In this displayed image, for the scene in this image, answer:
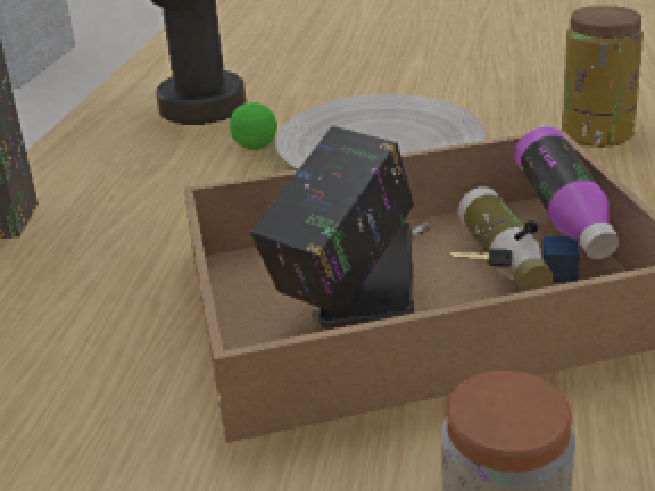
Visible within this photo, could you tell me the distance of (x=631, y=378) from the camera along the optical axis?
2.296 ft

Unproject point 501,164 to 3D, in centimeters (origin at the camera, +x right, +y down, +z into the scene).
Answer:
(17.5, -8.1, 90.8)

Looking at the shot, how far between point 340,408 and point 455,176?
1.026 ft

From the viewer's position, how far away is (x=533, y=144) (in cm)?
84.6

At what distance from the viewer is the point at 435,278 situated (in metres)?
0.826

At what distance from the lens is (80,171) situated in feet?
3.499

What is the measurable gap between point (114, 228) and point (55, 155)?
21.4cm

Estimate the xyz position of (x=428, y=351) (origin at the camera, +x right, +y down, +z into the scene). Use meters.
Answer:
(0.074, 0.076, 0.674)

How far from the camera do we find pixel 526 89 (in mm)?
1193

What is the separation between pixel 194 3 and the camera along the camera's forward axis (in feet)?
3.540

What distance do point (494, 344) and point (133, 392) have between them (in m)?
0.281

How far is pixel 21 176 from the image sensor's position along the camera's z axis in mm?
953

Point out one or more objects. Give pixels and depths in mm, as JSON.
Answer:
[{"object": "ball", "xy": [253, 126], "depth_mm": 1049}, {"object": "jar", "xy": [508, 476], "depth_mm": 510}, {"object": "bottle", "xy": [501, 237], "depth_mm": 804}]

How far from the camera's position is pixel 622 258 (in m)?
0.819
